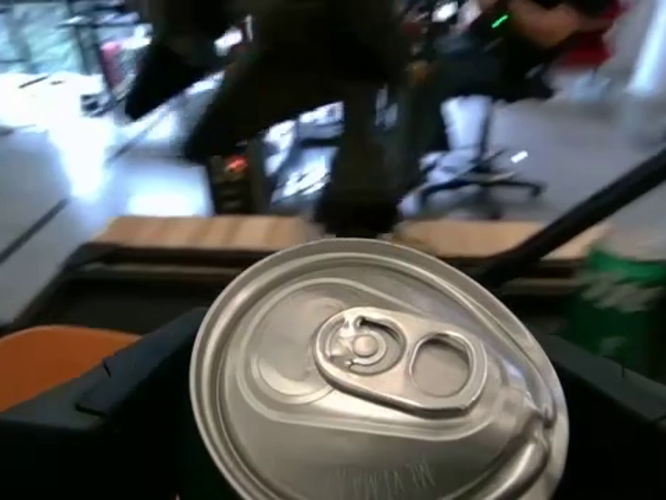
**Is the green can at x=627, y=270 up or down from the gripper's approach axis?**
Down

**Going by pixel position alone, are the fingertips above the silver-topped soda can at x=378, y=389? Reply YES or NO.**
YES

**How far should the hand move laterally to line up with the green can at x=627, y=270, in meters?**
Right: 0.26 m

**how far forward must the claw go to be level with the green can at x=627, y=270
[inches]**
10 in

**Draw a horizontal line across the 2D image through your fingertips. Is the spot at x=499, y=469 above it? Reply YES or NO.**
NO

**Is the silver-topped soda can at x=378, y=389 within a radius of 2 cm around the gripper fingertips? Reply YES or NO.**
NO

